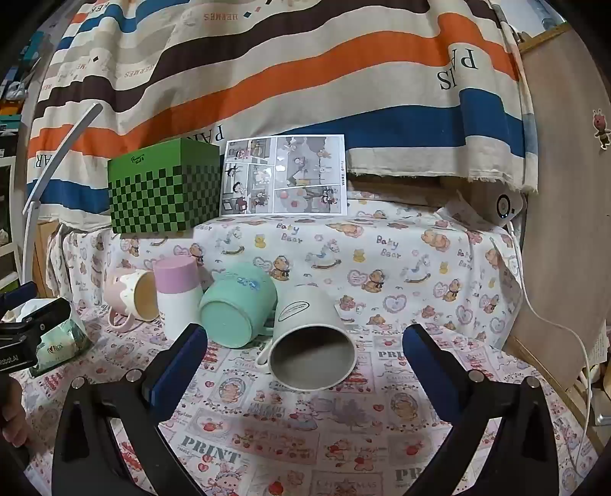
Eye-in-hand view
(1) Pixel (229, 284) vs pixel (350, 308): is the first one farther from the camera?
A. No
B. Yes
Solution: A
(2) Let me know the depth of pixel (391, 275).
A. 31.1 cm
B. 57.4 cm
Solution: A
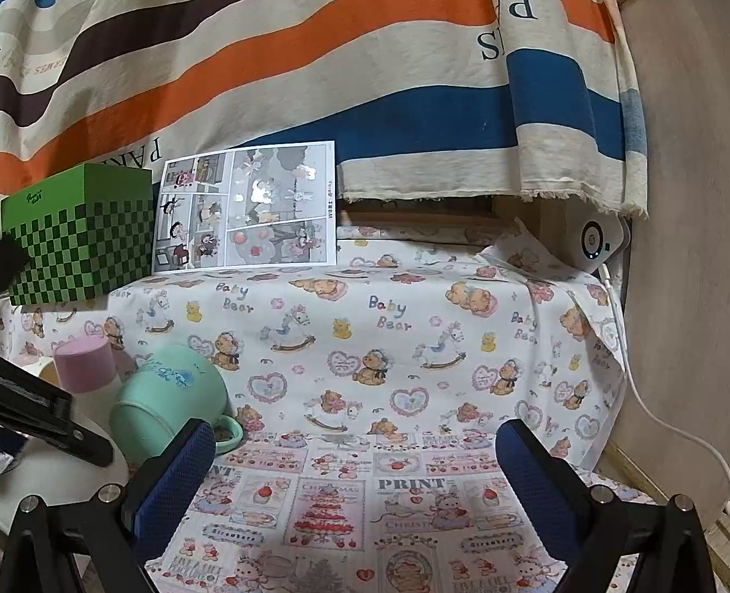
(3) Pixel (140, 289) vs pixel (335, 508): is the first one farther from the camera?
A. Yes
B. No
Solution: A
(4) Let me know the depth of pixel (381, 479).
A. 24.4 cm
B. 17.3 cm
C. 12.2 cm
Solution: A
